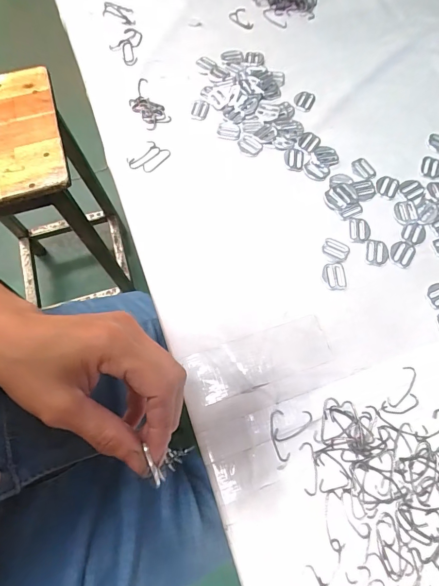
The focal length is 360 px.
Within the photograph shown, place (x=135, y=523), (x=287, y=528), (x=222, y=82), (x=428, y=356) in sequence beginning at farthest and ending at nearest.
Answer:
(x=222, y=82)
(x=135, y=523)
(x=428, y=356)
(x=287, y=528)

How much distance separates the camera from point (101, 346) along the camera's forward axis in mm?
187

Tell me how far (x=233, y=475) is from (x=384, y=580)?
133mm

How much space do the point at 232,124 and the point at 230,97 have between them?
0.036 m

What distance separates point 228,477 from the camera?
0.297 m

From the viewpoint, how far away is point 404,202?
1.301 ft

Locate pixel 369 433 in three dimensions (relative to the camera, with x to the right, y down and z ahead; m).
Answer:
(0.128, 0.119, 0.309)

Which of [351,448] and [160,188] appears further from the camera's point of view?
[160,188]

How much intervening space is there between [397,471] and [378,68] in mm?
481

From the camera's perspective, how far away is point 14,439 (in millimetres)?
280

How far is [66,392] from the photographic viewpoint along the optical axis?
7.44 inches

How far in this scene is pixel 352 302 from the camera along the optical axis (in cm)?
35.5

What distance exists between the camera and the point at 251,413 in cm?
31.3

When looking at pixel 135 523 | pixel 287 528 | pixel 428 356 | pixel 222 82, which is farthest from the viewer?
pixel 222 82

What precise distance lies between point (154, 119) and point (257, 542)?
0.442 m

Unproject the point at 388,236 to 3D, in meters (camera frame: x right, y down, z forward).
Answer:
(0.177, -0.059, 0.378)

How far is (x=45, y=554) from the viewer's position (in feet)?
0.942

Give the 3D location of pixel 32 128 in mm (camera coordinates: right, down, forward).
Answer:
(-334, -294, 649)

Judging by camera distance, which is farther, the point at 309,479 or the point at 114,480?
the point at 114,480

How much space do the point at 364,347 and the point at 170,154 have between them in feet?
0.967

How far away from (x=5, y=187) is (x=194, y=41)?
0.376 meters

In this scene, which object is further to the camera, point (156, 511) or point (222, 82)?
point (222, 82)

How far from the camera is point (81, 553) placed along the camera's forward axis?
1.055 ft
